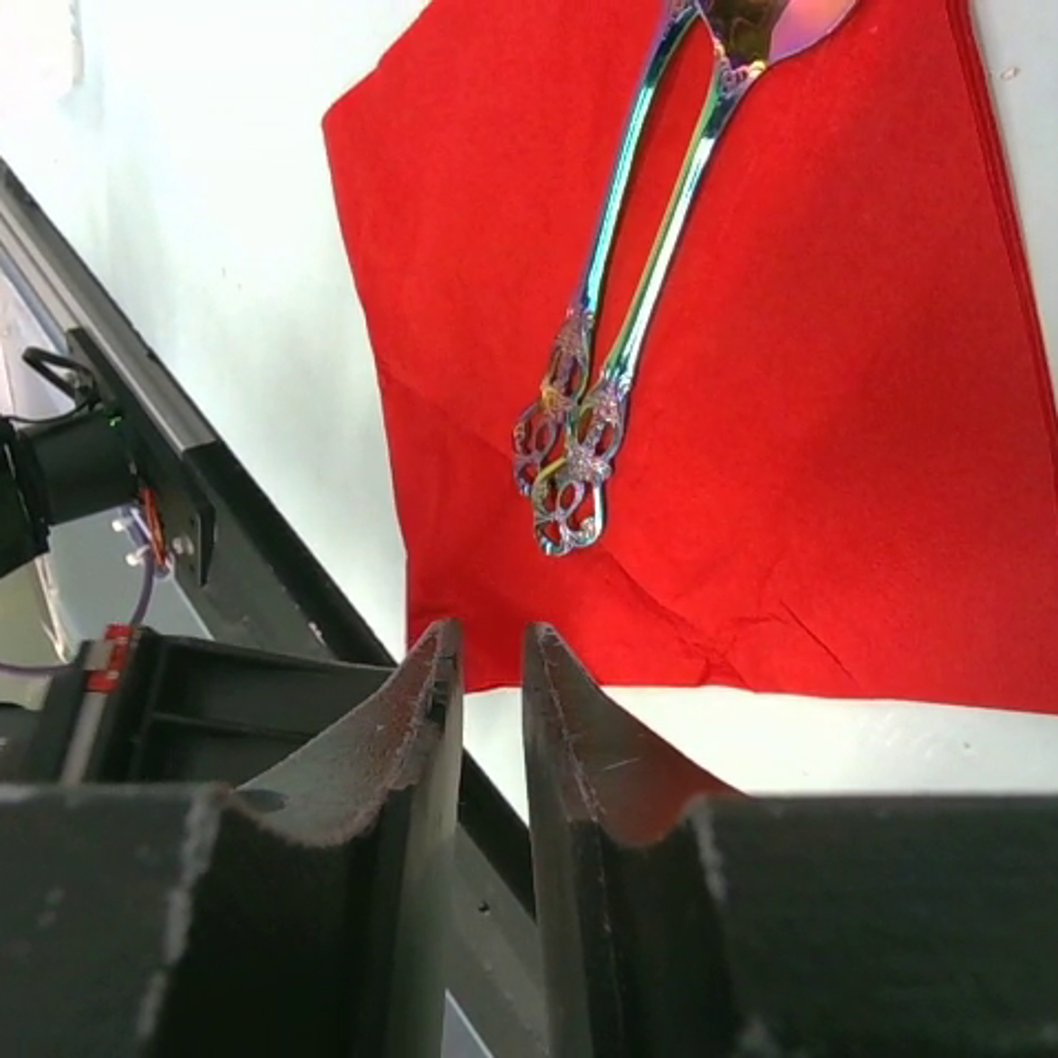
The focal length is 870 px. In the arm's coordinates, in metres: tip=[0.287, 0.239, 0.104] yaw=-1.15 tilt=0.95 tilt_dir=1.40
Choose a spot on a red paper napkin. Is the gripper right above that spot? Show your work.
Red paper napkin: pixel (838, 486)
Where the gripper would land: (777, 506)
Error right in the picture ~ 0.014 m
Error up in the picture ~ 0.009 m
Picture right, in the arm's axes = (cos(yaw), sin(yaw)) = (cos(-1.15), sin(-1.15)) = (0.408, -0.913)
Picture up, in the arm's axes = (-sin(yaw), cos(yaw)) = (0.913, 0.408)
Move = error right * picture right + error up * picture up = 0.014 * (0.408, -0.913) + 0.009 * (0.913, 0.408) = (0.014, -0.009) m
New position = tip + move = (0.287, 0.239) + (0.014, -0.009) = (0.301, 0.230) m
Length of the move = sqrt(0.014**2 + (-0.009)**2) = 0.017 m
Lined up (within 0.02 m)? 0.017 < 0.02, so yes
